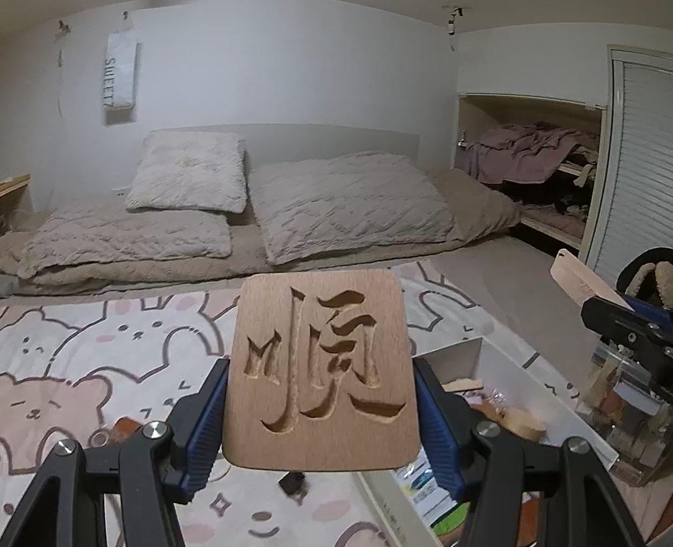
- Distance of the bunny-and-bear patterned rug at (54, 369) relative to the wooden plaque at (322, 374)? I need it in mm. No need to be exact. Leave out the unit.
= 682
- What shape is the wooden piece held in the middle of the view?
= Square with rounded corners
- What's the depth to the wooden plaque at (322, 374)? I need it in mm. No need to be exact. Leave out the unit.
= 102
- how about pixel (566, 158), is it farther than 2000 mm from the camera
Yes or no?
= No
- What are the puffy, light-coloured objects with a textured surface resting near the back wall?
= They are pillows or cushions.
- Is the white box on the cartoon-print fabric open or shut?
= Open
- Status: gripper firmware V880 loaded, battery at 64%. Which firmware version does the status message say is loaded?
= The loaded firmware version is V880.
